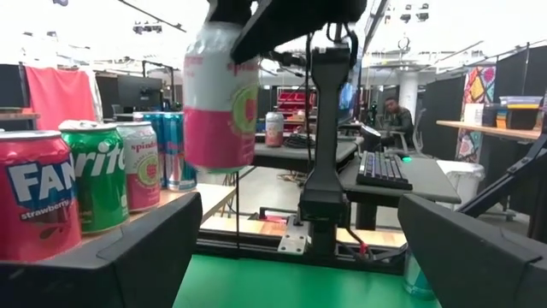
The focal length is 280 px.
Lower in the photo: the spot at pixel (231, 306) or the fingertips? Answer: the spot at pixel (231, 306)
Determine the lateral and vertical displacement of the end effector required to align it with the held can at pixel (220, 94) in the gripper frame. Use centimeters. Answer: left 5.4 centimeters; up 2.7 centimeters
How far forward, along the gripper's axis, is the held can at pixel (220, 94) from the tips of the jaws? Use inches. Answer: roughly 4.9 inches
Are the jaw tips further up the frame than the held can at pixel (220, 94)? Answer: no
